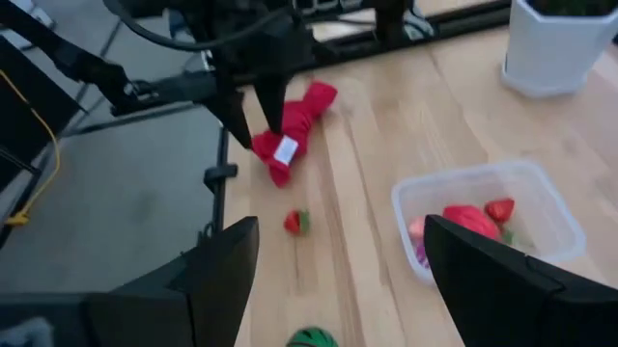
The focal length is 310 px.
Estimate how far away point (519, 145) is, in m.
0.474
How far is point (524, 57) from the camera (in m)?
0.483
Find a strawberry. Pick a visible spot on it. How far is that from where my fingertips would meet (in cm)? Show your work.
Where the fingertips would meet: pixel (340, 228), depth ≈ 10.9 cm
Strawberry: pixel (498, 207), depth ≈ 39.2 cm
Forward = object depth − fingertip depth = 39.2 − 10.9 = 28.3 cm
Right of the fingertips ≈ 22.8 cm
Down from the fingertips ≈ 2.3 cm
Distance = √(forward² + right² + down²) = √(28.3² + 22.8² + 2.3²) = 36.4 cm
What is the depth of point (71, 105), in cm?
217.0
